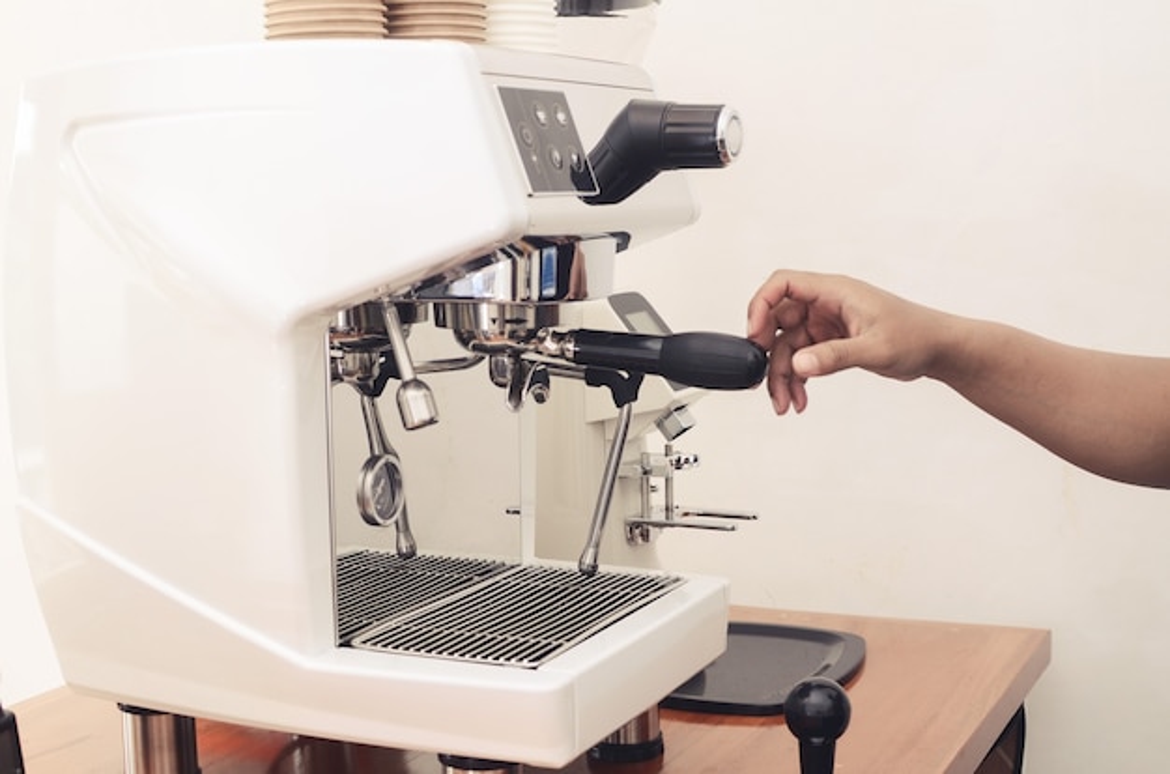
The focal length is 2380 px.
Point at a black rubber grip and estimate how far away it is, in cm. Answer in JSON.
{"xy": [677, 358], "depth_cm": 156.5}
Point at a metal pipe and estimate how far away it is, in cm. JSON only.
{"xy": [606, 494], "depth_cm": 173.2}
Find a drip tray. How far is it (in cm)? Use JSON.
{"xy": [481, 608], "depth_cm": 166.4}
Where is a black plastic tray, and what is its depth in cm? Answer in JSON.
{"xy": [767, 668], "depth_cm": 195.8}
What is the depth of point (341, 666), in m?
1.530
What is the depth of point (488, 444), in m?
1.760
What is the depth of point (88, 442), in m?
1.613
